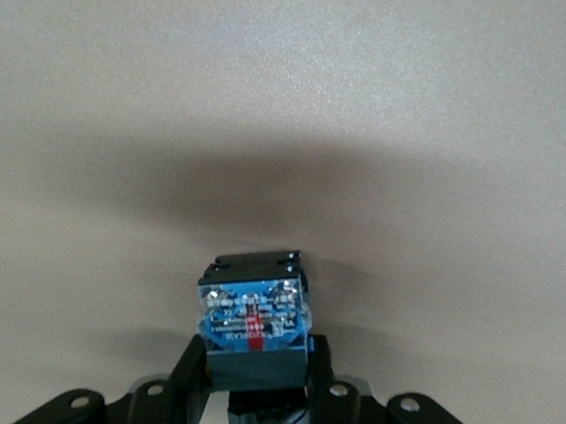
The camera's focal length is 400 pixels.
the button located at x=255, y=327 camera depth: 13.1 centimetres
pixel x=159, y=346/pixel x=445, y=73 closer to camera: Pixel x=445, y=73
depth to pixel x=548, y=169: 14.2 centimetres
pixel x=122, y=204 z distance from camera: 15.4 centimetres
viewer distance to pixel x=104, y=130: 14.8 centimetres
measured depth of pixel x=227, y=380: 13.4 centimetres
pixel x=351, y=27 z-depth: 13.5 centimetres
